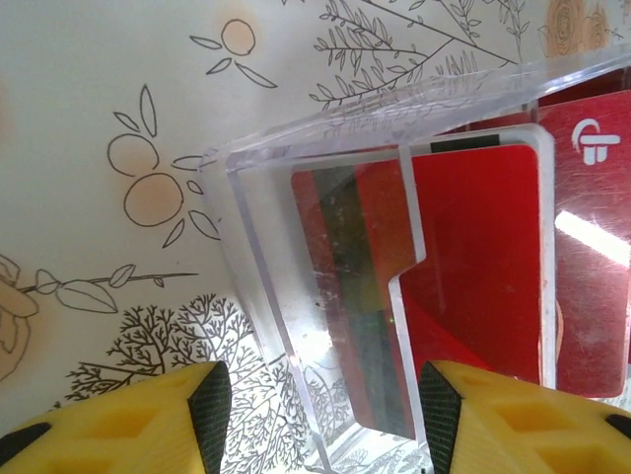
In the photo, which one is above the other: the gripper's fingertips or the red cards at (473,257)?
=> the red cards at (473,257)
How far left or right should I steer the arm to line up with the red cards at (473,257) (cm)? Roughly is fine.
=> right 3
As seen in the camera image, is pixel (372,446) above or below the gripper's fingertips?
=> below
